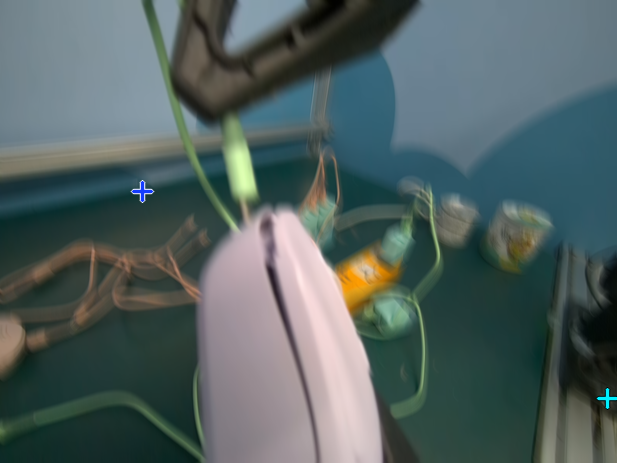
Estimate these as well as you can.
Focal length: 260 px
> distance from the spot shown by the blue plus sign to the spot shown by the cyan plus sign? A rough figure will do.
717 mm
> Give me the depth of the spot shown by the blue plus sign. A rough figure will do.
491 mm
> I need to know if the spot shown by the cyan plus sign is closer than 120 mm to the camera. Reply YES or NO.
NO
